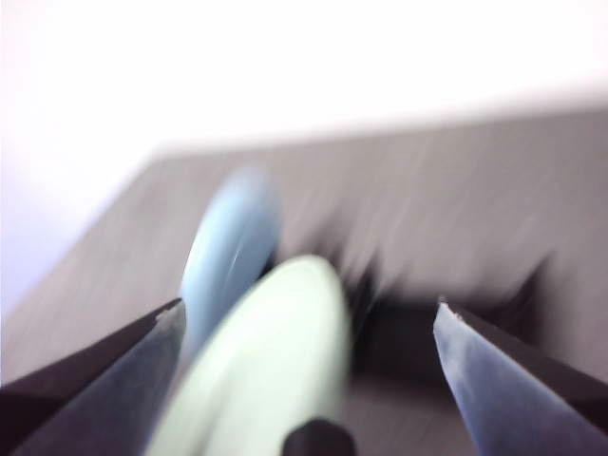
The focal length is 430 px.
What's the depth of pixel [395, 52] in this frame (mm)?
In this image, the depth of pixel [395, 52] is roughly 708 mm.
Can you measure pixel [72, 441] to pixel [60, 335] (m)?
The vector from pixel [72, 441] to pixel [60, 335] has a length of 0.720 m.
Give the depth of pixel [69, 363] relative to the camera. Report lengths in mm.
Seen from the camera, pixel [69, 363] lies at a depth of 89 mm.
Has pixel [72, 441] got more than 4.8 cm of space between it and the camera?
yes
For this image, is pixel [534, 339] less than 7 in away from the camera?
no
